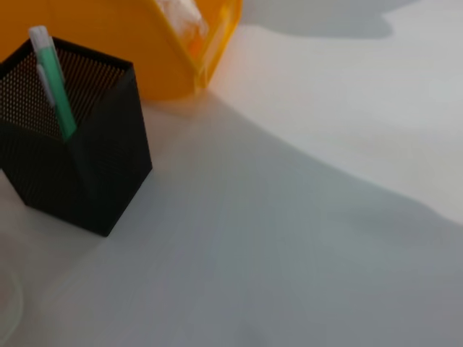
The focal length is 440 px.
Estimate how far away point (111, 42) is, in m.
0.353
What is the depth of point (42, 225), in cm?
32.6
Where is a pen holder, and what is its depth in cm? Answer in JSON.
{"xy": [82, 180], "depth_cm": 26.3}
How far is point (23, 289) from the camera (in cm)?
29.8
